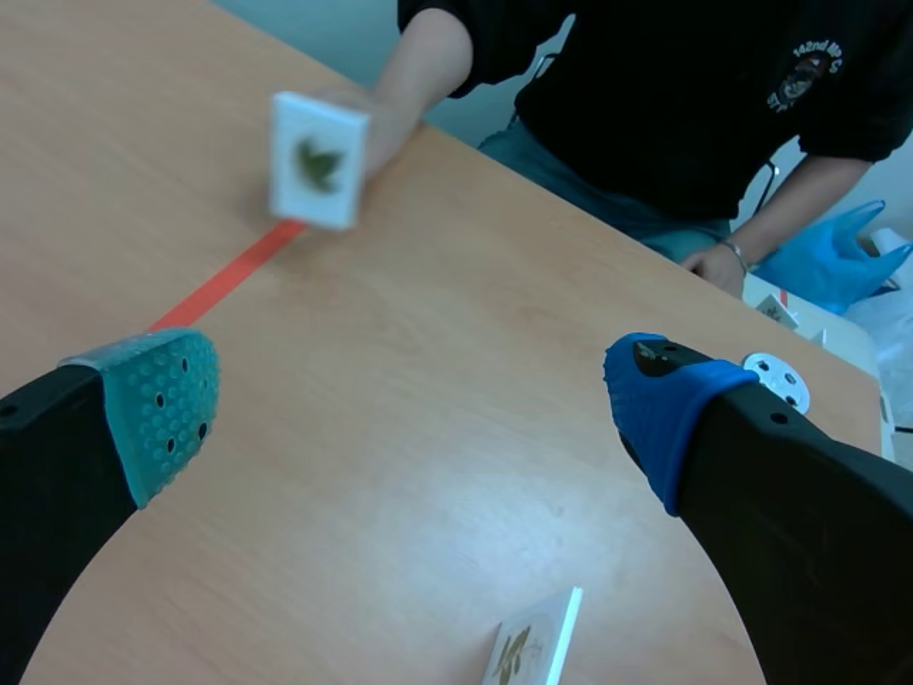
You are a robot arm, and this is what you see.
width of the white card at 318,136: 0.067 meters
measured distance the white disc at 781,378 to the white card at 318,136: 0.514 meters
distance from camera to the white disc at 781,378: 0.587 meters
